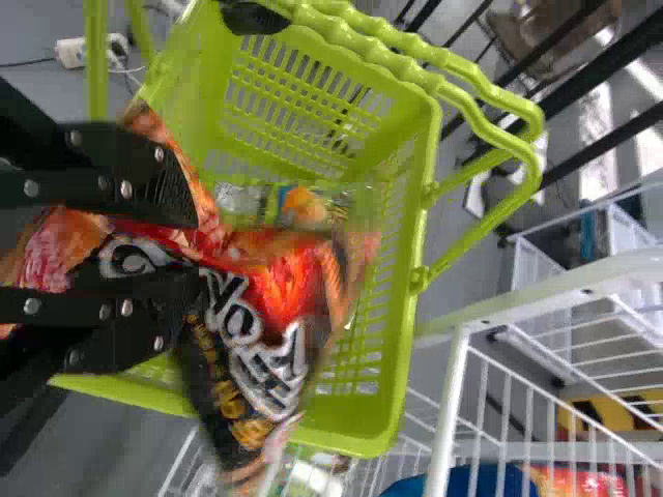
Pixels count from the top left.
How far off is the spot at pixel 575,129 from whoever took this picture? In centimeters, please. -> 288.7 centimeters
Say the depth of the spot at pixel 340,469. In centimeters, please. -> 70.0 centimeters
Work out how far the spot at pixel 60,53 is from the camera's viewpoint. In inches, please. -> 45.7 inches
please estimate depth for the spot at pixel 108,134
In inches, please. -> 5.0 inches
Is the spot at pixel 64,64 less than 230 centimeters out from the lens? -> yes
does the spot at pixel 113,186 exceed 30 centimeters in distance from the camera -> no
